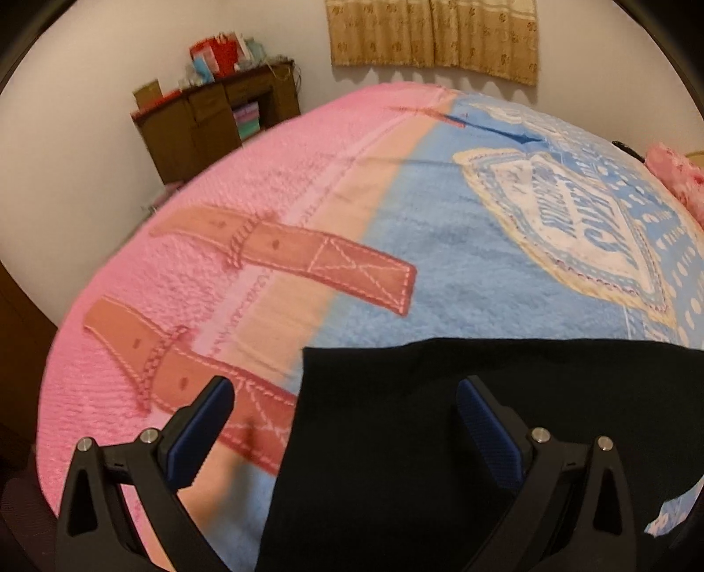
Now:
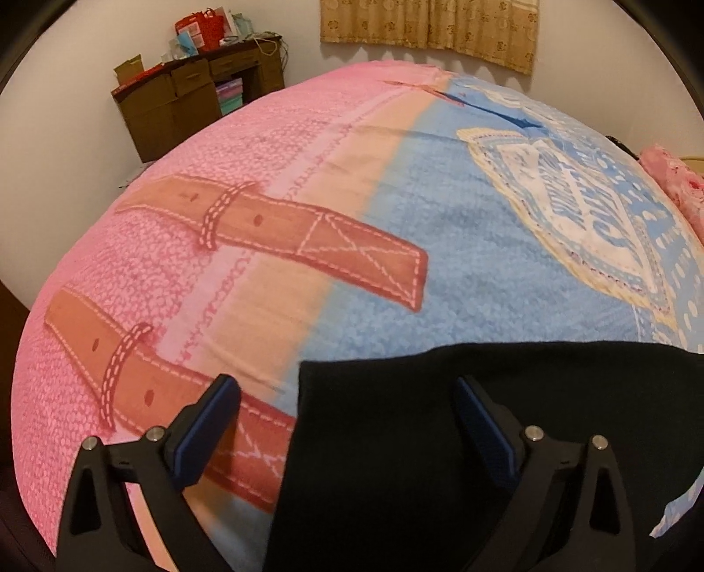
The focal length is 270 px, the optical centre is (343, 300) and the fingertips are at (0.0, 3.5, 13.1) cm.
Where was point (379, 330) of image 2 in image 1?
[372, 331]
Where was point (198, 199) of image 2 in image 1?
[225, 227]
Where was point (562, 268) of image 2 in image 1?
[546, 275]
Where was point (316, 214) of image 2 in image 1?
[323, 238]
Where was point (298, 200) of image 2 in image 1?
[308, 227]
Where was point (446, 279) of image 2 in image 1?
[431, 290]
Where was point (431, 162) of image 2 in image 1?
[426, 187]
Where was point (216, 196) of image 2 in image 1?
[241, 224]
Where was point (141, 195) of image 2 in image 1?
[174, 221]
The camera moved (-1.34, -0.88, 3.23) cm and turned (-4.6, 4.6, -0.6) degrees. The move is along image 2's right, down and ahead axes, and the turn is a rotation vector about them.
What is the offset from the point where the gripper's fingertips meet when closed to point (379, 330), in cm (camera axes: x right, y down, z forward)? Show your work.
Match in image 1: (372, 331)
Lens distortion: small
Without the rotation = (372, 331) rotated by (4.6, -4.6, 0.6) degrees = (350, 309)
Shift in x = 350 − 379 = -29 px
Pixels from centre = 350 − 343 = 7 px
Depth = (focal length × move right − pixels from centre × move ahead) ÷ shift = (270 × (-1.34) − 7 × 3.23) ÷ (-29) = (-361.8 − 22.61) ÷ (-29) = -384.41 ÷ (-29) = 13.3 cm
Right of the camera = (x − centre x) × depth ÷ focal length = (379 − 343) × 13.3 ÷ 270 = 1.8 cm
Down from the camera = (y − centre y) × depth ÷ focal length = (330 − 300) × 13.3 ÷ 270 = 1.5 cm
Offset = (right, down, depth) − fingertips = (1.8, 1.5, 13.3) − (0.0, 3.5, 13.1) = (1.8, -2.0, 0.2) cm
Would closing now pinch that exact spot? no
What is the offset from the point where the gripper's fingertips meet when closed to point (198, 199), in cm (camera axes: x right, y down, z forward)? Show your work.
Match in image 1: (225, 227)
Lens distortion: too large to triangulate
Estimated depth ≈ 15.9 cm
Right of the camera ≈ -10.1 cm
Down from the camera ≈ -7.0 cm
Offset = (right, down, depth) − fingertips = (-10.1, -7.0, 15.9) − (0.0, 3.5, 13.1) = (-10.1, -10.5, 2.8) cm
Would closing now pinch that exact spot? no
